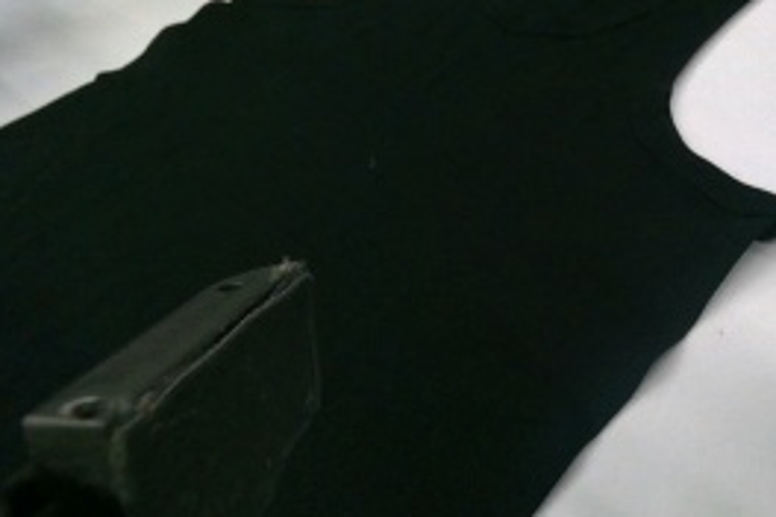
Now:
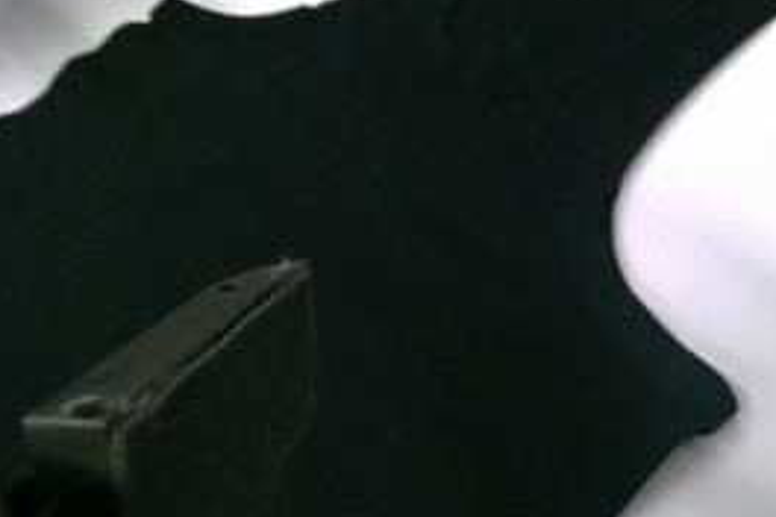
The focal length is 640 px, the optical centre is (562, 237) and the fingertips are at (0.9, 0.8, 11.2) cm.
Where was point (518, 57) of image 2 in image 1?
[569, 12]
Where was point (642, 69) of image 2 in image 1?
[675, 15]
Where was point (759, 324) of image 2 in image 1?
out of view
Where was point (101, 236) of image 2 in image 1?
[212, 149]
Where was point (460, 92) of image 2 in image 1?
[523, 36]
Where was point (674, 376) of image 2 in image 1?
[740, 199]
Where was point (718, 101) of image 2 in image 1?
[744, 33]
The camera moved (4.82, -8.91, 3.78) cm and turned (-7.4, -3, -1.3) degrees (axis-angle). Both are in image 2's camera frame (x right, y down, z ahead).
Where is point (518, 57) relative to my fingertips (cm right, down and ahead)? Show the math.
In image 1: (569, 12)
Lens distortion: small
Corrected for the turn = (569, 12) rotated by (7.4, 3, 1.3) degrees = (610, -86)
Disparity in y = -86 - 57 = -143 px
Pixels from centre = -86 - 237 = -323 px
Depth = (focal length · move down - pixels from centre · move ahead) / disparity = (640 · (-8.91) - (-323) · 3.78) / (-143) = (-5702.4 - (-1220.94)) / (-143) = -4481.46 / (-143) = 31.3 cm
Right of the camera = (x - centre x) · depth / focal length = (518 - 562) · 31.3 / 640 = -2.2 cm
Down from the camera = (y - centre y) · depth / focal length = (57 - 237) · 31.3 / 640 = -8.8 cm
Offset = (right, down, depth) - fingertips = (-2.2, -8.8, 31.3) - (0.9, 0.8, 11.2) = (-3.1, -9.6, 20.1) cm
Would closing now pinch that exact spot? no
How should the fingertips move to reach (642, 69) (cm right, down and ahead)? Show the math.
In image 1: (675, 15)
Lens distortion: small
Corrected for the turn = (675, 15) rotated by (7.4, 3, 1.3) degrees = (724, -82)
Disparity in y = -82 - 69 = -151 px
Pixels from centre = -82 - 237 = -319 px
Depth = (focal length · move down - pixels from centre · move ahead) / disparity = (640 · (-8.91) - (-319) · 3.78) / (-151) = (-5702.4 - (-1205.82)) / (-151) = -4496.58 / (-151) = 29.8 cm
Right of the camera = (x - centre x) · depth / focal length = (642 - 562) · 29.8 / 640 = 3.7 cm
Down from the camera = (y - centre y) · depth / focal length = (69 - 237) · 29.8 / 640 = -7.8 cm
Offset = (right, down, depth) - fingertips = (3.7, -7.8, 29.8) - (0.9, 0.8, 11.2) = (2.8, -8.6, 18.6) cm
Would closing now pinch that exact spot? no
